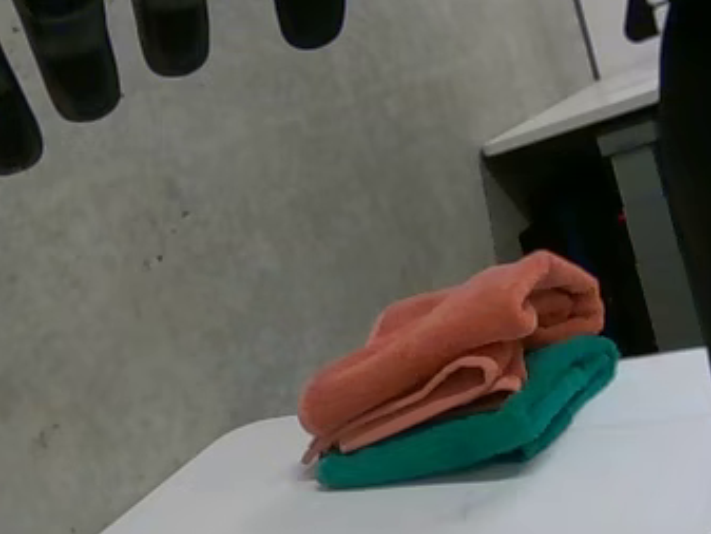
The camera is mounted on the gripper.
The nearer to the camera, of the point at [321, 383] and the point at [395, 15], is the point at [321, 383].
The point at [393, 45] lies at roughly 1498 mm from the camera.
Depth-wise, of the point at [146, 169] and the point at [330, 191], the nearer is the point at [146, 169].
distance from the point at [393, 45] to the point at [395, 15] is roughly 68 mm
